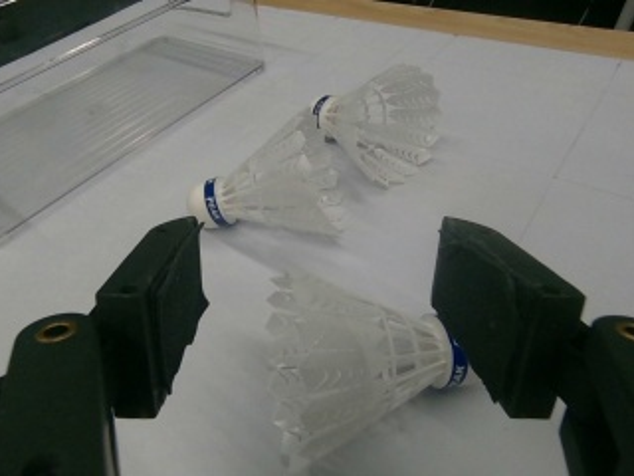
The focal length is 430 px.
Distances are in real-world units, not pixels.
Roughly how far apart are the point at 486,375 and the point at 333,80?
0.294 metres

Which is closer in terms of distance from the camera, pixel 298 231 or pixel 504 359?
pixel 504 359

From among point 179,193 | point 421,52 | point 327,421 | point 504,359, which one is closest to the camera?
point 504,359

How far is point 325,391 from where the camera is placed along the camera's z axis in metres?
0.118

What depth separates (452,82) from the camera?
32.1 centimetres

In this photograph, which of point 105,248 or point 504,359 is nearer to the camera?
point 504,359

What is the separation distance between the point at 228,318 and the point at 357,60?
0.258 m

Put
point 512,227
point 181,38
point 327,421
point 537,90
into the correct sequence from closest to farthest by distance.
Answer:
point 327,421
point 512,227
point 537,90
point 181,38

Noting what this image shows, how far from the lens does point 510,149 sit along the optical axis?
10.27 inches

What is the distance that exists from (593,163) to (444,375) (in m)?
0.170

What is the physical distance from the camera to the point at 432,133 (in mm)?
256

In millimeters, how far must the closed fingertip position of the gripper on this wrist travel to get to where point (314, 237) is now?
111

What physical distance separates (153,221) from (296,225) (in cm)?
8.8

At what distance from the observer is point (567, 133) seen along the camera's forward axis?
26.8 centimetres

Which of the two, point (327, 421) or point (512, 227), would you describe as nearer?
point (327, 421)

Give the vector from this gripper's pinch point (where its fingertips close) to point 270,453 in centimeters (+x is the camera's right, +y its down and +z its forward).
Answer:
(-1.7, 7.0, 3.8)

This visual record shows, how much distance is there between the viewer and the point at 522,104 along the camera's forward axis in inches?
11.58

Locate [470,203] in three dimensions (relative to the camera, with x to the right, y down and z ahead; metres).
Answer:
(0.080, -0.018, 0.232)

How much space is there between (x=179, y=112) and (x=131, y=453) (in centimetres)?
24.6

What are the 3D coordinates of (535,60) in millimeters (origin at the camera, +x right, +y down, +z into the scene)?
(163, -133, 333)

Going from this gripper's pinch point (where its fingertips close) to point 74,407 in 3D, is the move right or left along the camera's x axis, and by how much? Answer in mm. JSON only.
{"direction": "left", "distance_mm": 30}

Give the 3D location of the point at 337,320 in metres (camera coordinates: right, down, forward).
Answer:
(0.006, 0.024, 0.128)

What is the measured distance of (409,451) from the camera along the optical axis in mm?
150

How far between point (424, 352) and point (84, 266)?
0.176m

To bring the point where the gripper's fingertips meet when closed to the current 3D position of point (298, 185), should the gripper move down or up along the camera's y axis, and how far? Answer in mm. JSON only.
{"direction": "up", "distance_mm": 29}

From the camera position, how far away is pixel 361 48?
37.3 cm

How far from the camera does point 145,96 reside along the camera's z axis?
344mm
